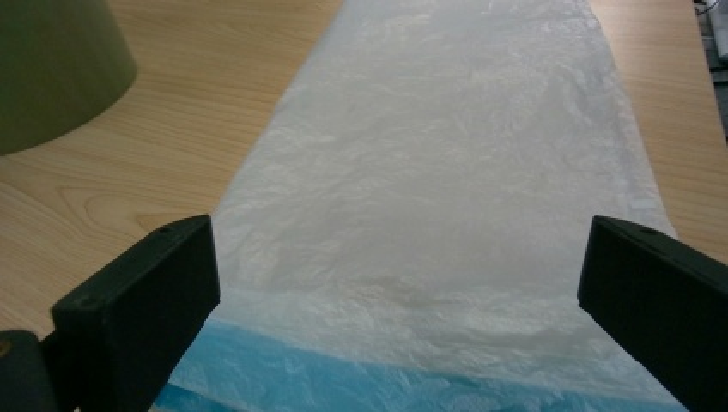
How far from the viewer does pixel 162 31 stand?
0.391m

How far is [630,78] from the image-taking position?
251 millimetres

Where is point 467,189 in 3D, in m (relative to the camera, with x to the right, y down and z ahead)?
(0.055, -0.008, 0.197)

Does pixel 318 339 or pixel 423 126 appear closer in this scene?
pixel 318 339

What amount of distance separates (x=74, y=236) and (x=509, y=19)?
353 millimetres

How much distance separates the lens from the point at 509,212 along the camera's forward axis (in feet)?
0.605

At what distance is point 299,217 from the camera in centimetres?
19.7

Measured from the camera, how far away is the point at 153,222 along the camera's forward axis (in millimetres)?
207

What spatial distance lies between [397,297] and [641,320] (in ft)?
0.316

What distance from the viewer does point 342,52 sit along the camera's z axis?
0.314m

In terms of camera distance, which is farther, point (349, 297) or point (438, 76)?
point (438, 76)

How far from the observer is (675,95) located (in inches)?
9.25

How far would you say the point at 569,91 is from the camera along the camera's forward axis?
0.240 meters

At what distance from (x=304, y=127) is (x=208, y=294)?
0.581 feet

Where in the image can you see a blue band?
(344, 381)

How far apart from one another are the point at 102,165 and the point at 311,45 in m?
0.192

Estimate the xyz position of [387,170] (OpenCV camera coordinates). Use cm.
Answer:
(1.4, -2.0, 21.3)

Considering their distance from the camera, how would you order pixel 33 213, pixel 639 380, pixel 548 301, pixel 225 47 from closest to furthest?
pixel 639 380
pixel 548 301
pixel 33 213
pixel 225 47
